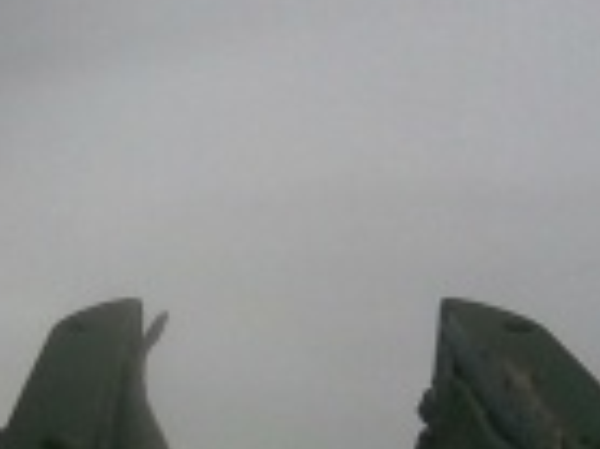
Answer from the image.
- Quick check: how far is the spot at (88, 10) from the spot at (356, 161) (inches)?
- around 4.9 inches
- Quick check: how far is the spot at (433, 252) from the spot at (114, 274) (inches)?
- around 3.4 inches
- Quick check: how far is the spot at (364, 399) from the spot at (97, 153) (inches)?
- around 4.7 inches
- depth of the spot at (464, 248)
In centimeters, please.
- around 23.6 centimeters
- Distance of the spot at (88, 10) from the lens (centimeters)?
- around 32.8 centimeters
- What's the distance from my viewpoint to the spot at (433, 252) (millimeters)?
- around 238 millimeters
